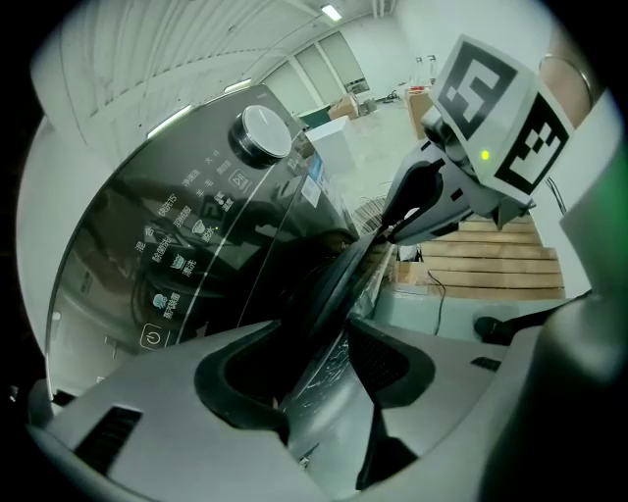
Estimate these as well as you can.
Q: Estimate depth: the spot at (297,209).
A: 17.3 cm.
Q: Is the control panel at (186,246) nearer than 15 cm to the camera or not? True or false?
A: True.
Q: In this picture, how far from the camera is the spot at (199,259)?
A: 8.5 cm.
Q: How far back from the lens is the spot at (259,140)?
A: 11.2 cm.
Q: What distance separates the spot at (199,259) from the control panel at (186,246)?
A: 1.2 cm.
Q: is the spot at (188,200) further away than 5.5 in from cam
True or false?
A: False.
